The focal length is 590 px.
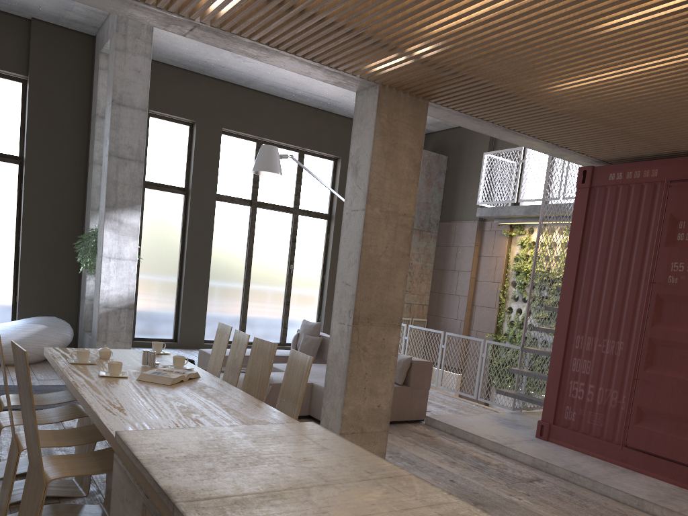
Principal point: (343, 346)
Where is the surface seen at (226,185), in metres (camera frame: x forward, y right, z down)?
(11.62, -2.33, -3.18)

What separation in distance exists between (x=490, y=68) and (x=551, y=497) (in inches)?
138

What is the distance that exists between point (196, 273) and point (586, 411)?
7.69 meters

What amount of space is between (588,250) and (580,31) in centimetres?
335

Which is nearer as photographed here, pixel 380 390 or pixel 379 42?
pixel 379 42

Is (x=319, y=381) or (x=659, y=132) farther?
(x=319, y=381)

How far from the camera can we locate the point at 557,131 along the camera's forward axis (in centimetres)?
546

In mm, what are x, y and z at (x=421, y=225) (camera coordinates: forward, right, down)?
(12552, 1653, -2586)

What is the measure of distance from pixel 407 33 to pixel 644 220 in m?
3.51

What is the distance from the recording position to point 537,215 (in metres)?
9.83

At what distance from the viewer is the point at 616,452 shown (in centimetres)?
608

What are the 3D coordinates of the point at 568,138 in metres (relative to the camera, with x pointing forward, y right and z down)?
(5.66, 2.16, -2.00)

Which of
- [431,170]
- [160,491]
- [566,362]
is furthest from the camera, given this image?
[431,170]

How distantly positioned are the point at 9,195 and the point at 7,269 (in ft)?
3.93

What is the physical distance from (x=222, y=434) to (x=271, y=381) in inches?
156

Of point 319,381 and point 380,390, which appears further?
point 319,381

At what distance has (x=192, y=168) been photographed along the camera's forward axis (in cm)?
1104

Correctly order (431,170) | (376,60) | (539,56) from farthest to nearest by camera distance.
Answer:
(431,170), (376,60), (539,56)

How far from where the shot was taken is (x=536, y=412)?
846 cm

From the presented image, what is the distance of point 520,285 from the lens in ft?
36.9

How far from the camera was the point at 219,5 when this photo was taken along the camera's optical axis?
3608 millimetres

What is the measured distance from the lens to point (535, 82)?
4.33 metres

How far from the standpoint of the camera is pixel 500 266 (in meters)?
11.5
